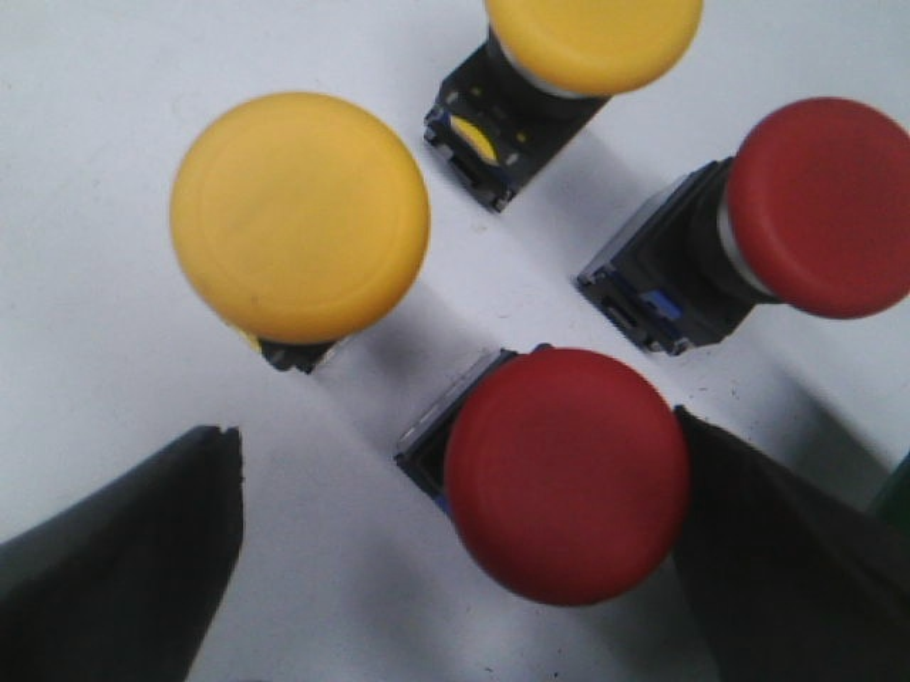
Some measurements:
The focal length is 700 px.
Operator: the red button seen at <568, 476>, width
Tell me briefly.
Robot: Around 1.5 inches across.
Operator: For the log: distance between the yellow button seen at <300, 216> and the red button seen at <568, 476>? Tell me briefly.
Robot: 2.2 inches or so.
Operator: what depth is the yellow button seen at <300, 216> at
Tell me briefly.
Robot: About 4.0 inches.
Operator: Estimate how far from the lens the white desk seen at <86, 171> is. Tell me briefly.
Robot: Somewhere near 6.7 inches.
